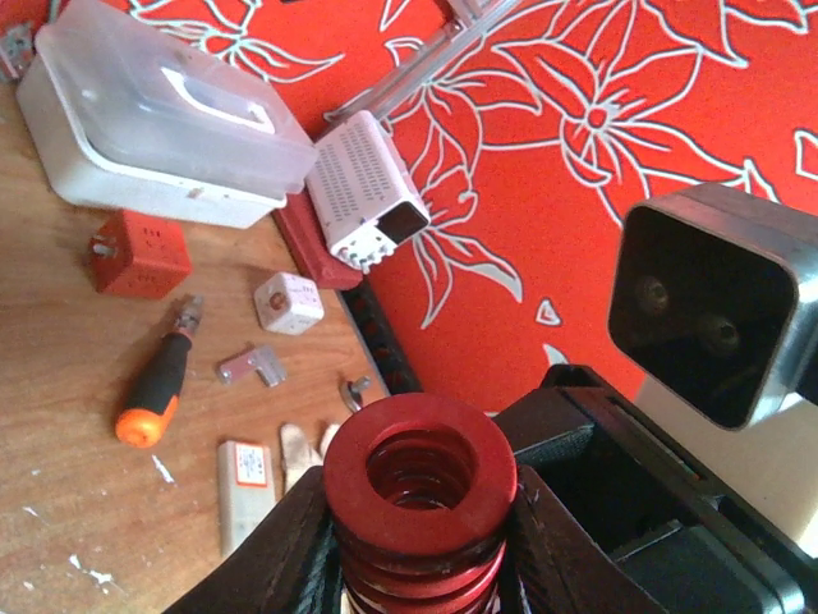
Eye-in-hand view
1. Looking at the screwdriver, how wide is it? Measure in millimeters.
That'd be about 31 millimeters.
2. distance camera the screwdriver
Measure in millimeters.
Its depth is about 391 millimeters.
